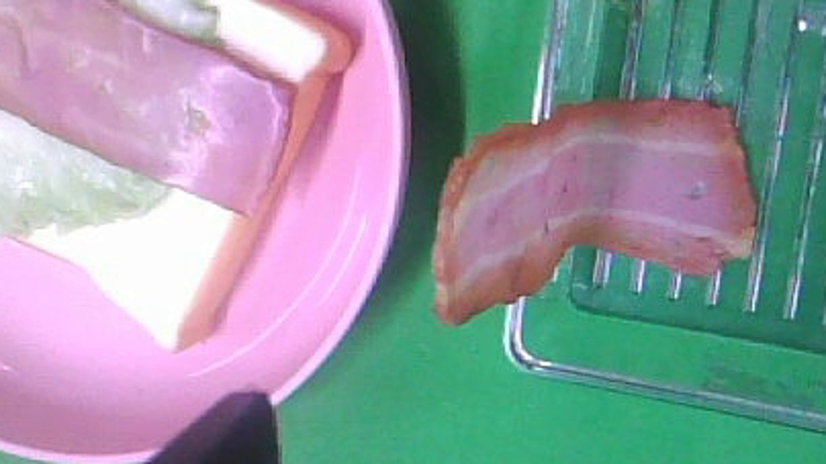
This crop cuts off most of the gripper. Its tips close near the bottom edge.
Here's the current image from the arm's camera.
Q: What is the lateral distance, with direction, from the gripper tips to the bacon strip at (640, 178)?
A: 31 mm right
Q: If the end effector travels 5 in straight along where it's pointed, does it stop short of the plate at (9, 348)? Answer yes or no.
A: yes
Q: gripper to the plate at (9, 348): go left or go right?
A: left
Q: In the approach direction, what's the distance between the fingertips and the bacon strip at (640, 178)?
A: approximately 169 mm
